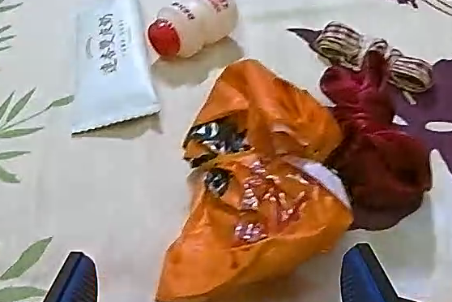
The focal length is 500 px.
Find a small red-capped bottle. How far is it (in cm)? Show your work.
Position in the image: (195, 22)
Edges: (151, 44), (234, 3)
Apparent size = sqrt((234 - 151)^2 + (44 - 3)^2) = 93 px
Real size: about 4.3 cm
Depth = focal length * real size / apparent size = 500 * 4.3 / 93 = 23.1 cm
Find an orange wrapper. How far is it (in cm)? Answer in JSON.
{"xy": [262, 213], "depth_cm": 13.1}
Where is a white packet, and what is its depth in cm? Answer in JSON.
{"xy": [114, 84], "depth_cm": 20.4}
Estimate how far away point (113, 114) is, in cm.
19.7
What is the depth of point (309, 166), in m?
0.138
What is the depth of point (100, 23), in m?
0.230
